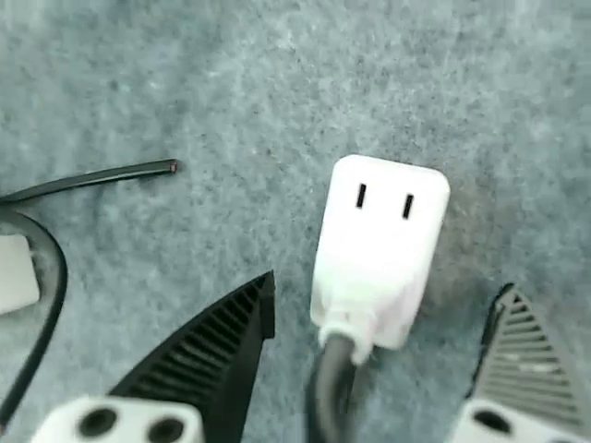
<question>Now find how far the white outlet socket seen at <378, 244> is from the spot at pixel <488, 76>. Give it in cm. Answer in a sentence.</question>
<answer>The estimated distance from the white outlet socket seen at <378, 244> to the spot at pixel <488, 76> is 5.4 centimetres.</answer>
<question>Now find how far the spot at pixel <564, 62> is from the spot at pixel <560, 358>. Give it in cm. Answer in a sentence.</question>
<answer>The estimated distance from the spot at pixel <564, 62> to the spot at pixel <560, 358> is 7.2 centimetres.</answer>
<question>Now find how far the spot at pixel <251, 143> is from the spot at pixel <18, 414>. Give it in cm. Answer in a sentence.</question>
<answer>The estimated distance from the spot at pixel <251, 143> to the spot at pixel <18, 414> is 17.3 centimetres.</answer>
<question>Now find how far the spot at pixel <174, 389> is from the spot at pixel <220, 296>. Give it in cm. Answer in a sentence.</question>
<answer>The estimated distance from the spot at pixel <174, 389> to the spot at pixel <220, 296> is 6.4 centimetres.</answer>
